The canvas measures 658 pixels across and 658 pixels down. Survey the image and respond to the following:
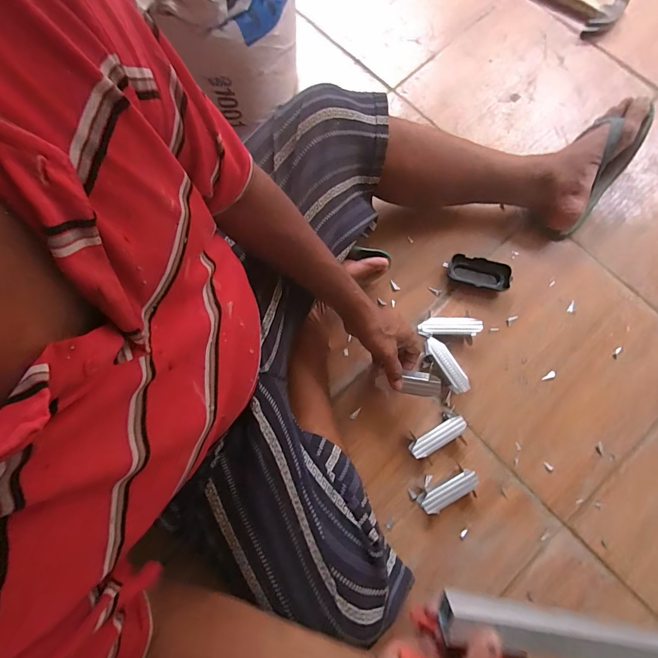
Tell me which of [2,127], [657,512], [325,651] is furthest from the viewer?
[657,512]

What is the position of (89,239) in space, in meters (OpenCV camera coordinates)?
(-0.136, -0.051, 0.211)

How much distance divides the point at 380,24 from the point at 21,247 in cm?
94.0

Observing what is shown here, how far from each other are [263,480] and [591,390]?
1.873 feet

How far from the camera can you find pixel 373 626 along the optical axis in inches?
17.84

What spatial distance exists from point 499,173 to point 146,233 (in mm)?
618

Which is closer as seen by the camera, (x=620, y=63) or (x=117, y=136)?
(x=117, y=136)

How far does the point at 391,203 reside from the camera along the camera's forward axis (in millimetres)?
687

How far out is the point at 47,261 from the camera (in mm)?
200

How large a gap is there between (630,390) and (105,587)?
77.9 centimetres

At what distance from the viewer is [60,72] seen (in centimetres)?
19.4

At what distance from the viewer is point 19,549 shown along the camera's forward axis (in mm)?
198

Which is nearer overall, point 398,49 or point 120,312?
point 120,312

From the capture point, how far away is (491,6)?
0.832 metres

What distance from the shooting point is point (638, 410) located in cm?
63.0

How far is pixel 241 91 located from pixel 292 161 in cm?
23.1

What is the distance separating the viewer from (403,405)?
2.074 feet

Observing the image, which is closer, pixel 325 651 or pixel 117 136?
pixel 117 136

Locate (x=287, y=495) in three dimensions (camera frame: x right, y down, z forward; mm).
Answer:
(-53, 210, 470)

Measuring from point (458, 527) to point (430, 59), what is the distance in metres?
0.933

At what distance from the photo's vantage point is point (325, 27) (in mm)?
838

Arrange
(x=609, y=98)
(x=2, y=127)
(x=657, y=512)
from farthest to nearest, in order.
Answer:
(x=609, y=98)
(x=657, y=512)
(x=2, y=127)

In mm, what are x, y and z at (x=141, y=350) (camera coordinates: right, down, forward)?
(-137, 16, 272)
